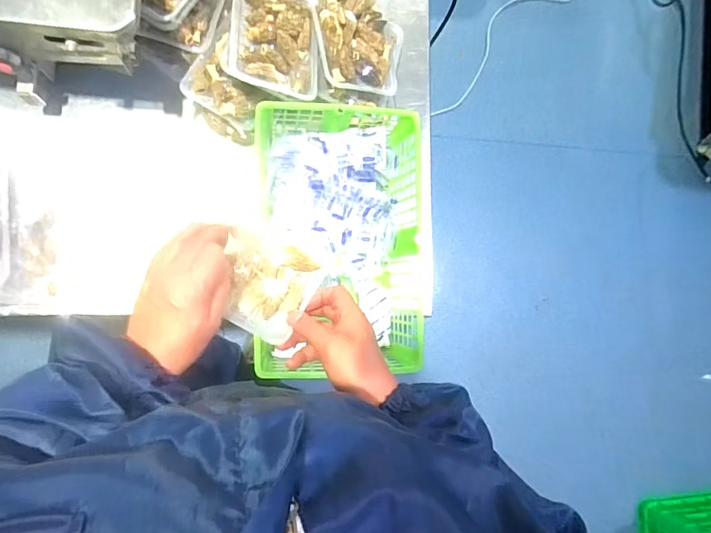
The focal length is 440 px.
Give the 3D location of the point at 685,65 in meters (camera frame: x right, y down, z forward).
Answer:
(1.174, -0.718, 1.630)

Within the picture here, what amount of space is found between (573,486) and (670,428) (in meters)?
0.452

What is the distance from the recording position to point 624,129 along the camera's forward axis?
5.203 ft

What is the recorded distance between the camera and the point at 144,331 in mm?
394

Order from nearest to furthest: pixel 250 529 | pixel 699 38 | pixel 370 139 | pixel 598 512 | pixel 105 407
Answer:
pixel 250 529 → pixel 105 407 → pixel 370 139 → pixel 598 512 → pixel 699 38

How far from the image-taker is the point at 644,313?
1564 mm

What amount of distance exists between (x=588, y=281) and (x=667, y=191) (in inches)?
20.50

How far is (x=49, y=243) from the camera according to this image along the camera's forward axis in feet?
1.776

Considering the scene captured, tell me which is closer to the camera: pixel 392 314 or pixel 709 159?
pixel 392 314

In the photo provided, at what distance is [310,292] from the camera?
463 mm

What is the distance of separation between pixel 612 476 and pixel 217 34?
1.717m

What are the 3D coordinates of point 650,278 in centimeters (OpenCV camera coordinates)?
(104.1, 4.2, 161.3)

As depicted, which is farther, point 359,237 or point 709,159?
point 709,159

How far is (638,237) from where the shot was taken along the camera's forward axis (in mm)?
1590

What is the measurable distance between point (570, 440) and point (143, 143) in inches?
59.28

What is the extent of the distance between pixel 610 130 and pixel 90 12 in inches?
64.64

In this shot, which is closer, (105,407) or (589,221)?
(105,407)

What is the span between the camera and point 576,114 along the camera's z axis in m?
1.593

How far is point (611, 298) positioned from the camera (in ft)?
5.018

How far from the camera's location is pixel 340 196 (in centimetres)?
61.7

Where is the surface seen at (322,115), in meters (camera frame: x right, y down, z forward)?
(-0.044, -0.199, 0.581)

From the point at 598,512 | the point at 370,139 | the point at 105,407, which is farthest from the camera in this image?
the point at 598,512

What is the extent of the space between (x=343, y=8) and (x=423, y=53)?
16.3 cm
